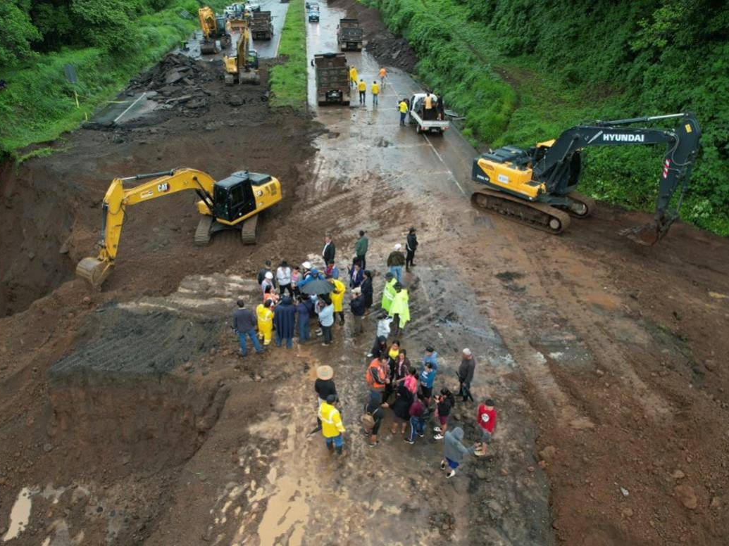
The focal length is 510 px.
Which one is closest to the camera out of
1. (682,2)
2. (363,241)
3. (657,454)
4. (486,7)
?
(657,454)

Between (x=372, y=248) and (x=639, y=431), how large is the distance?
355 inches

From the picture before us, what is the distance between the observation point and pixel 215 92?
103 ft

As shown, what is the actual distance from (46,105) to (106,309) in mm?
18183

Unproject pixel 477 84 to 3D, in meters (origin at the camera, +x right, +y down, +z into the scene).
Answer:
(5.97, -9.95, 27.32)

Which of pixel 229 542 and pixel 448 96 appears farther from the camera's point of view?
pixel 448 96

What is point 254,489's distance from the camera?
8.91 m

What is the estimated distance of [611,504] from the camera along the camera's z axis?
8885mm

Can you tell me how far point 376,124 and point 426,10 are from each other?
20874 mm

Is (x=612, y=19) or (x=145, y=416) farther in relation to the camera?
(x=612, y=19)

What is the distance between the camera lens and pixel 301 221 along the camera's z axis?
59.6 ft

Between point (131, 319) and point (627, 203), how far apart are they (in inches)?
652

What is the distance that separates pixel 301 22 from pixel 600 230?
44.7 metres

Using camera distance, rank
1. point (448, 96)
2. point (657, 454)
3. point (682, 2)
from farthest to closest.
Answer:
point (448, 96) → point (682, 2) → point (657, 454)

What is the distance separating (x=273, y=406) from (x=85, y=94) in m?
26.8

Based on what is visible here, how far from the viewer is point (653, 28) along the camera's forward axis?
21298mm

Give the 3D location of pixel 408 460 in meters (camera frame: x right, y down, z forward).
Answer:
(0.79, 3.45, 9.44)

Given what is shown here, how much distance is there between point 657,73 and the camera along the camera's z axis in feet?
68.3

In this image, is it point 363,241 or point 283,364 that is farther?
point 363,241

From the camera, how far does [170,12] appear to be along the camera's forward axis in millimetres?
48362

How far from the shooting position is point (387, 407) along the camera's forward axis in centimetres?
1050

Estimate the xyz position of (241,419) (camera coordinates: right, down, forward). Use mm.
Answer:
(-2486, 2956, 10213)

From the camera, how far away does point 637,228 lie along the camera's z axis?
1704 cm
